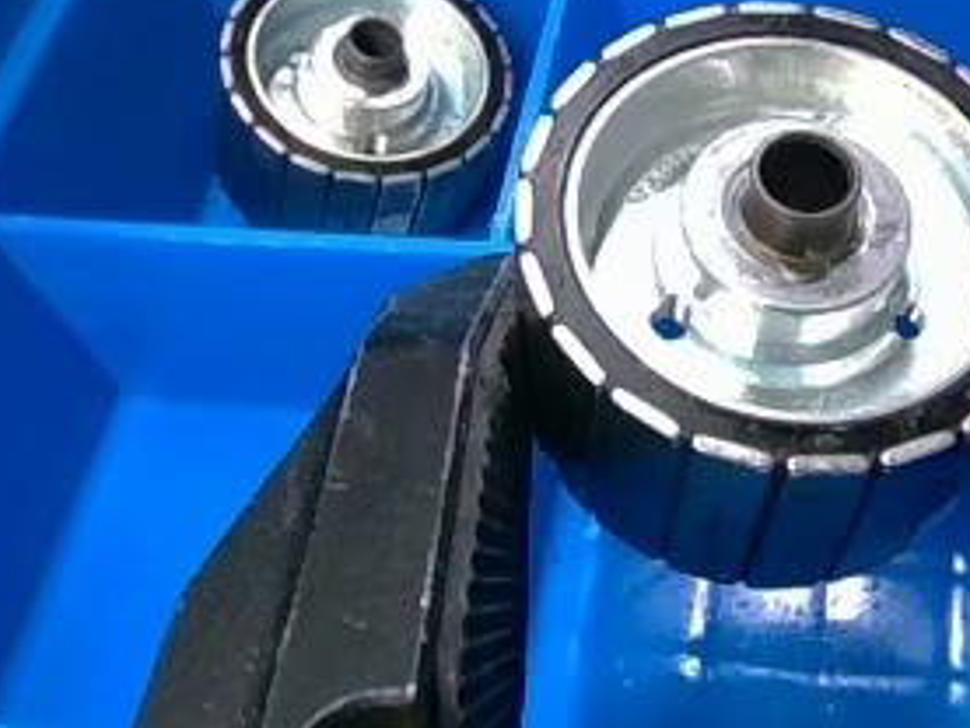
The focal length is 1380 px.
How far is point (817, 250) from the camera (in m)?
0.09
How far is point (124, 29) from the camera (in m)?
0.16
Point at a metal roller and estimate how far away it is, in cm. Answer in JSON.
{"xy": [800, 239], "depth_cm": 8.4}
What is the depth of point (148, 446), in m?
0.15
